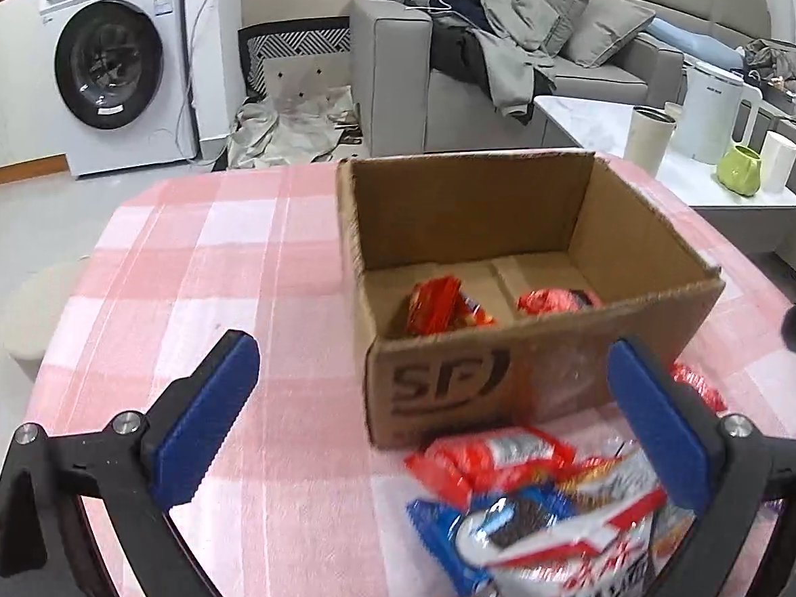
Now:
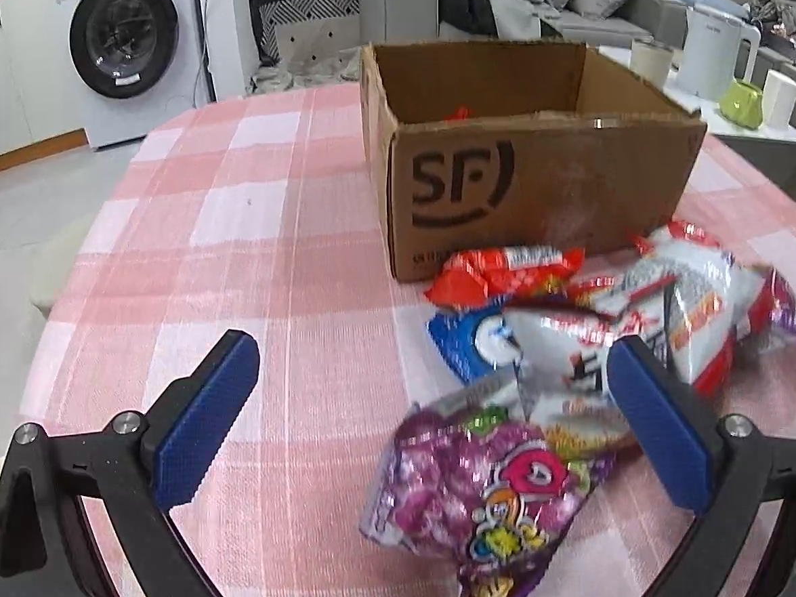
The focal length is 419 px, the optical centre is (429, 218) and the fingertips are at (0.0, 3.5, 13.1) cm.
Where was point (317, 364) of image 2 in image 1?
[295, 535]
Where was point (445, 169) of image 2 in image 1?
[430, 375]
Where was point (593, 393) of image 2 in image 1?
out of view
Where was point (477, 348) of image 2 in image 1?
[457, 547]
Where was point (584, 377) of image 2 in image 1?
out of view
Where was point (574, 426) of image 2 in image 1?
out of view
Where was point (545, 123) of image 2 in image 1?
[546, 325]
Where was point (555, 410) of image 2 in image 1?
out of view
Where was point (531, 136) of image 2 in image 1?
[529, 342]
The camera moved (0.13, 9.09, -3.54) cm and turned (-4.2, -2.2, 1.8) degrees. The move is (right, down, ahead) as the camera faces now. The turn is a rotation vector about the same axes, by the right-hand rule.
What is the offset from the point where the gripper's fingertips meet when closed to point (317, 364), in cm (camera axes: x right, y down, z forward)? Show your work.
In image 1: (295, 535)
Lens distortion: too large to triangulate
Depth by eye ≈ 24.5 cm
Right of the camera ≈ -7.0 cm
Down from the camera ≈ 9.2 cm
From the fingertips = (right, down, depth) - fingertips = (-7.0, 9.2, 24.5) - (0.0, 3.5, 13.1) = (-7.0, 5.7, 11.4) cm
Between the fingers? no
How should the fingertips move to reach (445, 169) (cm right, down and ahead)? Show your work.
In image 1: (430, 375)
Lens distortion: small
Without the rotation = (430, 375) rotated by (4.2, 2.2, -1.8) degrees = (450, 341)
Disparity in y = 341 - 169 = 172 px
Pixels from centre = 341 - 218 = 123 px
Depth = (focal length · move down - pixels from centre · move ahead) / disparity = (419 · 9.09 - 123 · (-3.54)) / 172 = (3808.71 - (-435.42)) / 172 = 4244.13 / 172 = 24.7 cm
Right of the camera = (x - centre x) · depth / focal length = (445 - 429) · 24.7 / 419 = 0.9 cm
Down from the camera = (y - centre y) · depth / focal length = (169 - 218) · 24.7 / 419 = -2.9 cm
From the fingertips = (right, down, depth) - fingertips = (0.9, -2.9, 24.7) - (0.0, 3.5, 13.1) = (0.9, -6.4, 11.6) cm
Between the fingers? no
